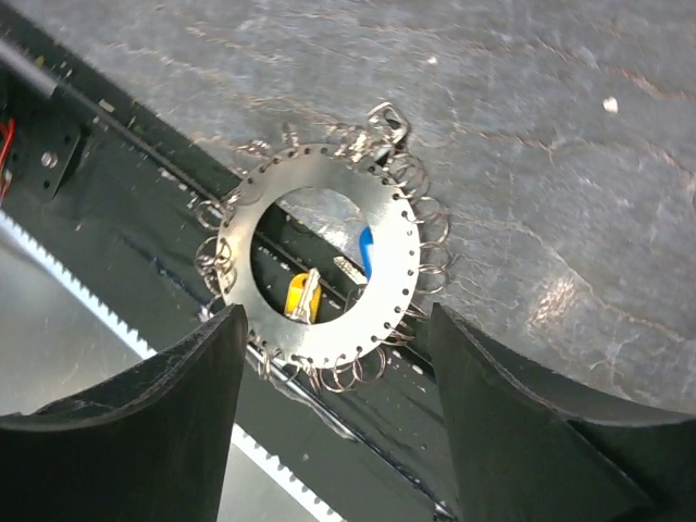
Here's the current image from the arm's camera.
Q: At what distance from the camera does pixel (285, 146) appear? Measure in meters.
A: About 0.304 meters from the camera.
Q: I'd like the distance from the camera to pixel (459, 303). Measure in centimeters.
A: Roughly 27.5 centimeters from the viewpoint.
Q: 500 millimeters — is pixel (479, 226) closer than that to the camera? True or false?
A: true
